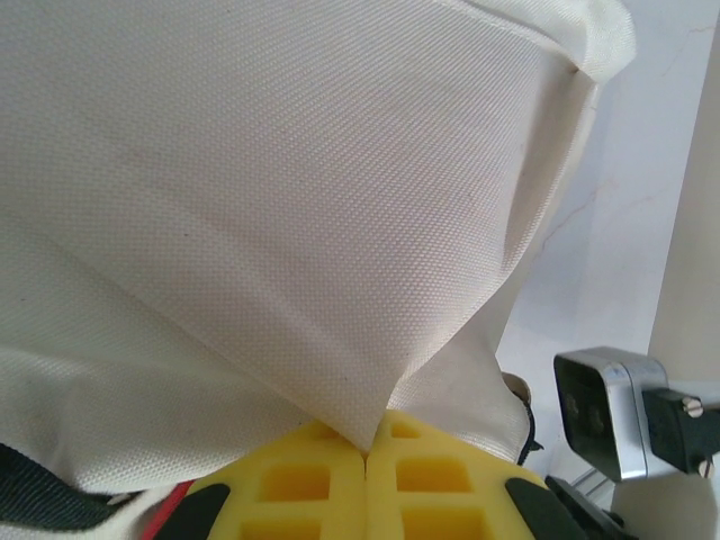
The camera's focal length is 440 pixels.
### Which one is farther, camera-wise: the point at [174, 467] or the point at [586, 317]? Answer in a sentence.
Checking the point at [174, 467] against the point at [586, 317], the farther from the camera turns out to be the point at [586, 317].

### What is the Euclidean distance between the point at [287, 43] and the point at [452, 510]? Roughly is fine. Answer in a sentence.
From the point at [287, 43] to the point at [452, 510] it is 106 millimetres.

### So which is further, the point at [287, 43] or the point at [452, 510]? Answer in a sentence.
Between the point at [287, 43] and the point at [452, 510], the object deeper in the scene is the point at [287, 43].

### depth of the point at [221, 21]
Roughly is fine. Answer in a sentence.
The point at [221, 21] has a depth from the camera of 101 millimetres.

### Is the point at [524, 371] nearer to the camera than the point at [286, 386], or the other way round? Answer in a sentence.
Of the point at [286, 386] and the point at [524, 371], the shallower in depth is the point at [286, 386].

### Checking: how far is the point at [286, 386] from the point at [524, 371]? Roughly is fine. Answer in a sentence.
distance from the point at [286, 386] to the point at [524, 371] is roughly 336 millimetres

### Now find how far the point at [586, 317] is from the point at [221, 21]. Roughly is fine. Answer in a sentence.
In the real scene, the point at [221, 21] and the point at [586, 317] are separated by 426 millimetres, point to point.

